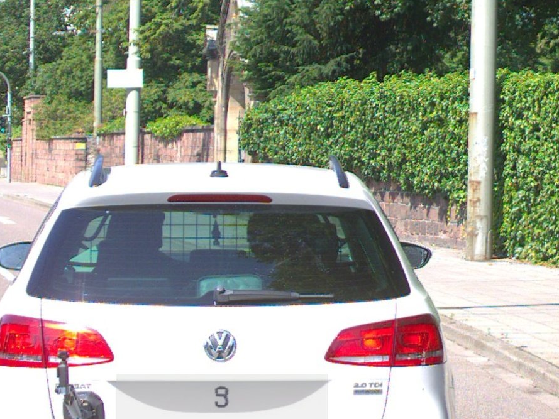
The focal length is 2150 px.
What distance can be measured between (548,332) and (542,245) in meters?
11.5

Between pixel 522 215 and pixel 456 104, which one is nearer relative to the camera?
pixel 522 215

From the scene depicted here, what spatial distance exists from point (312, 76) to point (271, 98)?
2470mm

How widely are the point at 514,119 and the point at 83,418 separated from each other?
21.2 metres

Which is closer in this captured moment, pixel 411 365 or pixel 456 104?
pixel 411 365

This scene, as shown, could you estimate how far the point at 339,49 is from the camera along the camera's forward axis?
4205 cm

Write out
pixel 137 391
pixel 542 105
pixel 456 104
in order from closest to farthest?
pixel 137 391, pixel 542 105, pixel 456 104

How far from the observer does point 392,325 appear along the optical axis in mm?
7180

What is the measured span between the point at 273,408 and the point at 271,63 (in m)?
37.5

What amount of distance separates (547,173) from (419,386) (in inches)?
742

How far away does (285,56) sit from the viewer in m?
43.1

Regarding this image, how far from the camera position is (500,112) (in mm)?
27021

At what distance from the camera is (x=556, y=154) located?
25871 millimetres

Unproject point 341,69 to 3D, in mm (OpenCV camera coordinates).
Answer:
(1195, -2686, 41607)

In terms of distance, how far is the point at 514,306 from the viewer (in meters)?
17.6

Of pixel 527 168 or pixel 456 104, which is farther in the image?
pixel 456 104

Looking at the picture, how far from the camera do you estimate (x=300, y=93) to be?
40.5m

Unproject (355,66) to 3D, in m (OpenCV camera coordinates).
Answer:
(1.46, -2.72, 41.21)

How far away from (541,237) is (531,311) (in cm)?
897

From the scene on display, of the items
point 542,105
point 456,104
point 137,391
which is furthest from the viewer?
point 456,104

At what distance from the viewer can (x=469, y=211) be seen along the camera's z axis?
99.9ft

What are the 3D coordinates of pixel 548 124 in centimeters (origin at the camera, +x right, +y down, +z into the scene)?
(319, -100, 2544)

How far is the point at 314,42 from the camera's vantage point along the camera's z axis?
4200 centimetres
